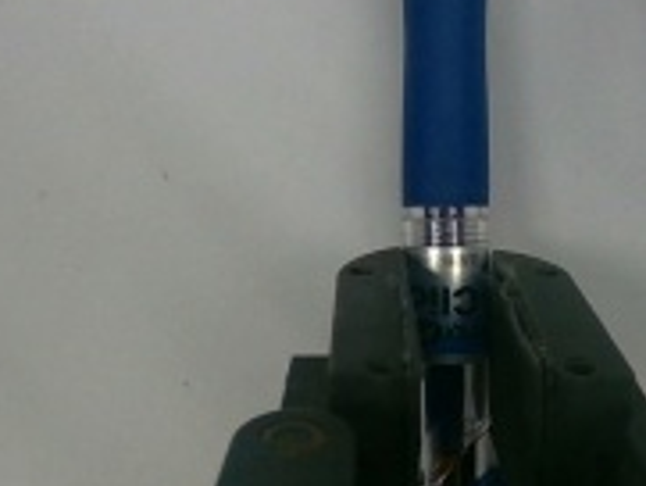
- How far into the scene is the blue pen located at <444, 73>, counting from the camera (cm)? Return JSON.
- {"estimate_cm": 8.7}
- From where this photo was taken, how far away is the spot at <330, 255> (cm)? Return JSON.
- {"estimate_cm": 12.3}
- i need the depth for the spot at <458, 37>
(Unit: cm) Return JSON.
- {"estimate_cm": 8.7}
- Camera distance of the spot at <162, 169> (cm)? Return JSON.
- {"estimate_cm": 12.9}
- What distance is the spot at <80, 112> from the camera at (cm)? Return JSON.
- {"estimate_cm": 13.2}
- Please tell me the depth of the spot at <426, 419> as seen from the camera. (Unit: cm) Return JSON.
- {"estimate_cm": 8.8}
